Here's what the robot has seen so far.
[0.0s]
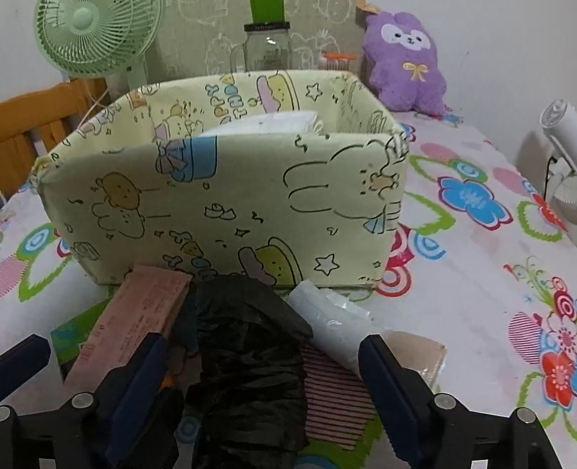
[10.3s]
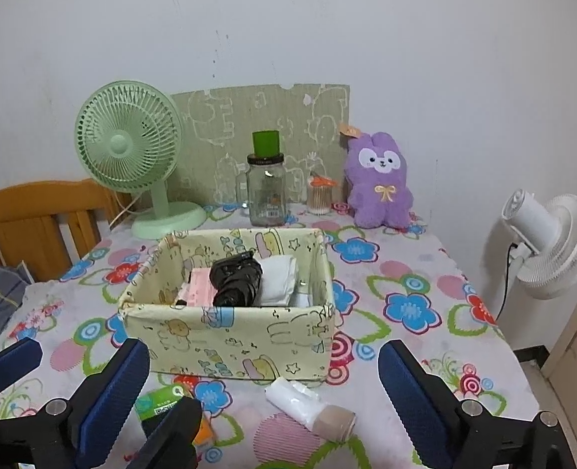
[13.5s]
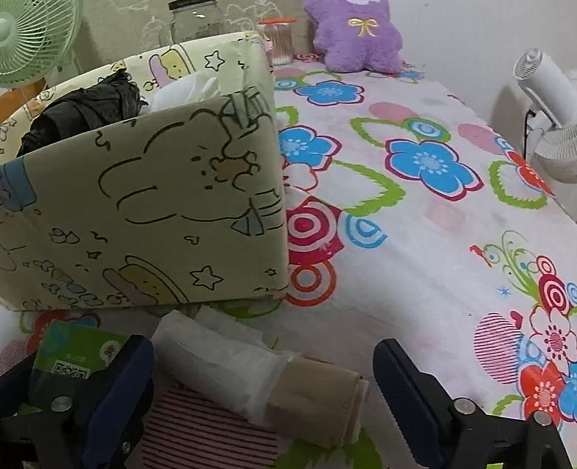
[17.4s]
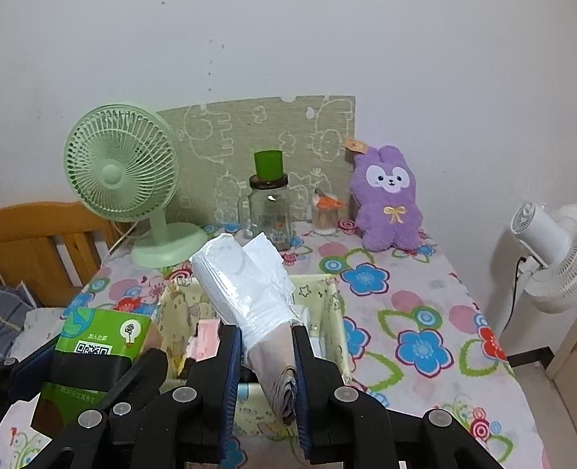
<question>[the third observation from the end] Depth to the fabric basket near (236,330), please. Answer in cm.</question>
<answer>24.6</answer>
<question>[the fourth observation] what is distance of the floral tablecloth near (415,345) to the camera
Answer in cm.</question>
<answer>36.0</answer>
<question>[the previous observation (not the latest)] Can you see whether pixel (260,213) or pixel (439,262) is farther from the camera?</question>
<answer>pixel (439,262)</answer>
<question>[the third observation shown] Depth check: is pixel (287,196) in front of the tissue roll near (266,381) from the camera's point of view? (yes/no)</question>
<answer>No.</answer>
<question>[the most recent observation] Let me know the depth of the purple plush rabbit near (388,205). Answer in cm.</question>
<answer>55.8</answer>
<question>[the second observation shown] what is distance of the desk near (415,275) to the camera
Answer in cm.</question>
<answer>44.8</answer>
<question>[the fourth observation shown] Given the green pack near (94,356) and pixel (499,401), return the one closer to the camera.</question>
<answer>green pack near (94,356)</answer>
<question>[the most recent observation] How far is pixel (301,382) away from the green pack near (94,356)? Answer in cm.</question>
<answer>9.4</answer>
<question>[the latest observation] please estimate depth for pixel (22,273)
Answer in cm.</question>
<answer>75.7</answer>
